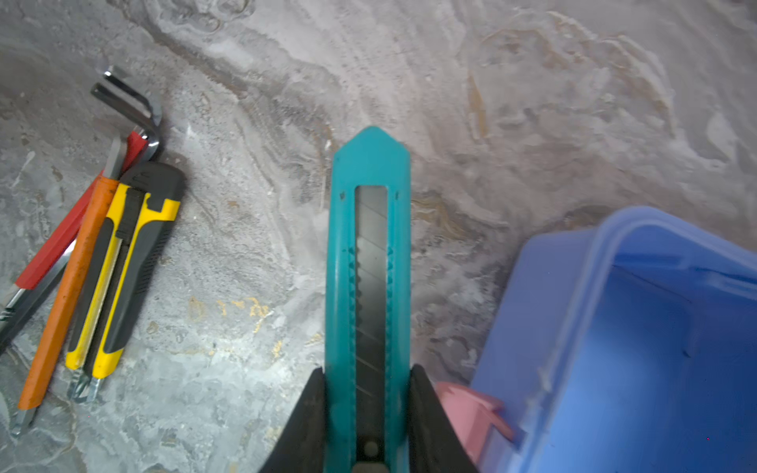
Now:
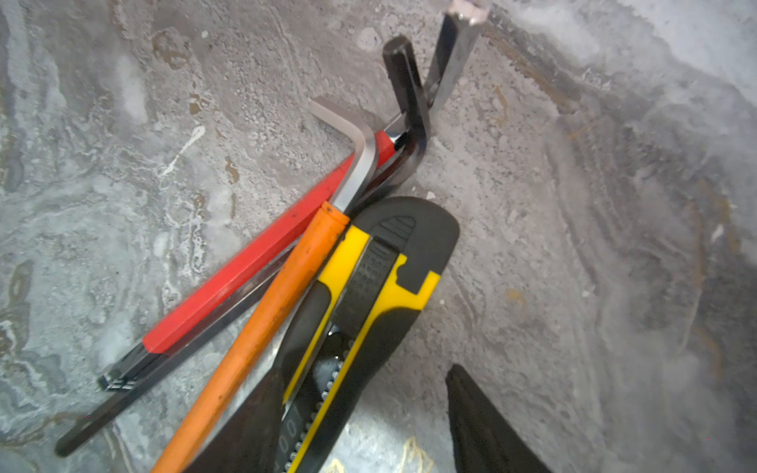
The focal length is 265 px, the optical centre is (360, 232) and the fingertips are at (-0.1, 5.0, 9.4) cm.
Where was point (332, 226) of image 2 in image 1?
[106, 187]
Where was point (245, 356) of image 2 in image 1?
[75, 271]
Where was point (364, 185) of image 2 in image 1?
[122, 163]
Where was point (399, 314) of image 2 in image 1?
[153, 224]
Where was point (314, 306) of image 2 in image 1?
[106, 231]
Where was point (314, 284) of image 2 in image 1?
[104, 219]
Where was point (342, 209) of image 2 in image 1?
[108, 177]
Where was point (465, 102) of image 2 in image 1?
[187, 104]
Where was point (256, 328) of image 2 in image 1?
[77, 253]
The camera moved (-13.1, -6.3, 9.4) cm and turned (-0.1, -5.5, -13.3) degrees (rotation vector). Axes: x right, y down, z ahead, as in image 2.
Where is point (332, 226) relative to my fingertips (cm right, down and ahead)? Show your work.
In image 1: (106, 187)
Lens distortion: small
Without the rotation = (106, 187) rotated by (0.1, 5.5, 13.3) degrees = (166, 140)
Parallax in x = 166 - 332 = -166 px
Pixels from centre = 166 - 360 = -194 px
Depth = (focal length · move right - pixels from centre · move ahead) / parallax = (265 · (-13.1) - (-194) · 9.4) / (-166) = (-3471.5 - (-1823.6)) / (-166) = -1647.9 / (-166) = 9.9 cm
Right of the camera = (x - centre x) · depth / focal length = (332 - 360) · 9.9 / 265 = -1.0 cm
Down from the camera = (y - centre y) · depth / focal length = (226 - 232) · 9.9 / 265 = -0.2 cm
Offset = (right, down, depth) - fingertips = (-1.0, -0.2, 9.9) - (-0.1, 5.0, 9.4) = (-0.9, -5.2, 0.5) cm
If I closed now, would that point be between the fingertips? no
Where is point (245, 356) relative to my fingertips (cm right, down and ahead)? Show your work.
In image 1: (75, 271)
Lens distortion: small
Without the rotation = (75, 271) rotated by (0.1, 5.5, 13.3) degrees = (124, 209)
Parallax in y = 209 - 356 = -147 px
Pixels from centre = 209 - 232 = -23 px
Depth = (focal length · move down - pixels from centre · move ahead) / parallax = (265 · (-6.3) - (-23) · 9.4) / (-147) = (-1669.5 - (-216.2)) / (-147) = -1453.3 / (-147) = 9.9 cm
Right of the camera ≈ -4.3 cm
Down from the camera ≈ 4.3 cm
Offset = (right, down, depth) - fingertips = (-4.3, 4.3, 9.9) - (-0.1, 5.0, 9.4) = (-4.2, -0.7, 0.5) cm
If I closed now, would that point be between the fingertips? maybe
